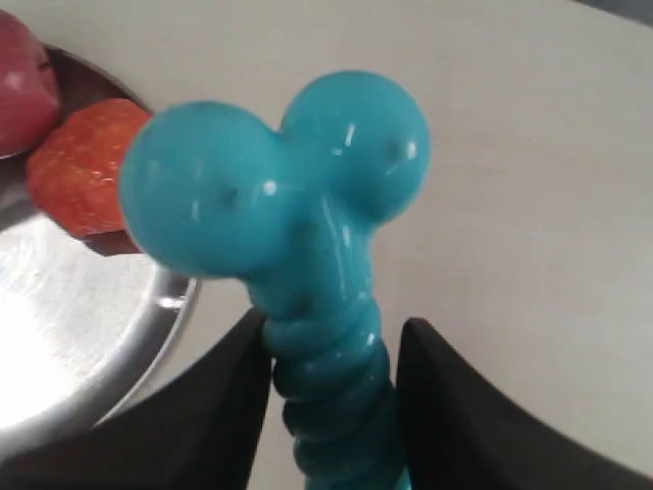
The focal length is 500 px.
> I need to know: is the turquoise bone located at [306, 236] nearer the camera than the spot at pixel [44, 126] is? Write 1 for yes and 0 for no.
1
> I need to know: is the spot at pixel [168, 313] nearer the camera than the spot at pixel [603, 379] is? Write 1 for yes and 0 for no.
1
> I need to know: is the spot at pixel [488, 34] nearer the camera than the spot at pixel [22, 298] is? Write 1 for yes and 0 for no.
0
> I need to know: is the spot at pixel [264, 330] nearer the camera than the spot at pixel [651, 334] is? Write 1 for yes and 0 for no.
1
